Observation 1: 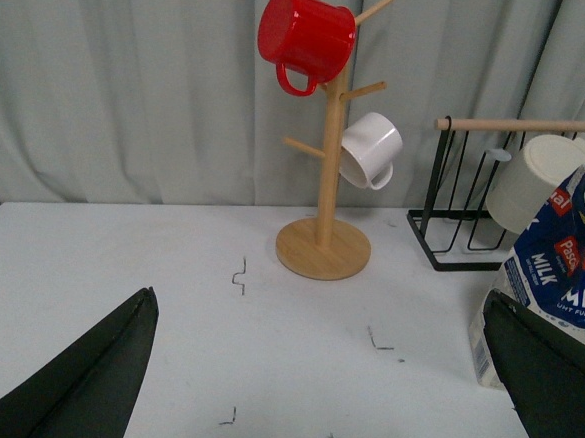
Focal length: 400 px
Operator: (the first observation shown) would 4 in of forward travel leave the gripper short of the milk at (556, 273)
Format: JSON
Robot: {"answer": true}
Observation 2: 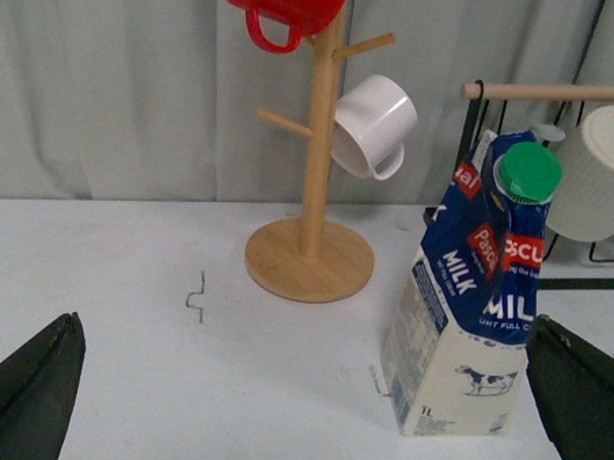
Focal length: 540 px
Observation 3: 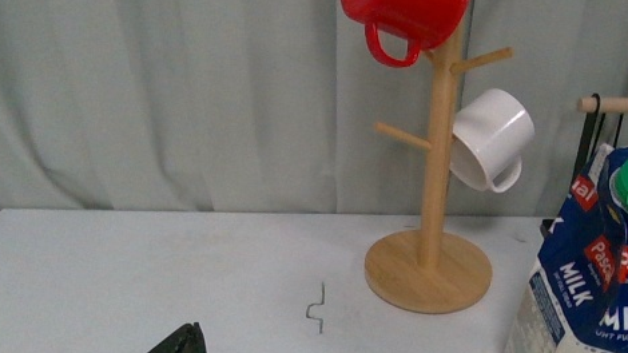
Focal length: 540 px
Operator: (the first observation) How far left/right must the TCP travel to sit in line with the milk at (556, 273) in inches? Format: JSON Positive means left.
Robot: {"left_in": -7.9}
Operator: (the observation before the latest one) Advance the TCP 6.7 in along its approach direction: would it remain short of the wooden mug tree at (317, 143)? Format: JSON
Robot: {"answer": true}
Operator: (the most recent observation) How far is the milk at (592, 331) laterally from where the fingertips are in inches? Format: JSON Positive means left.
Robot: {"left_in": -4.6}
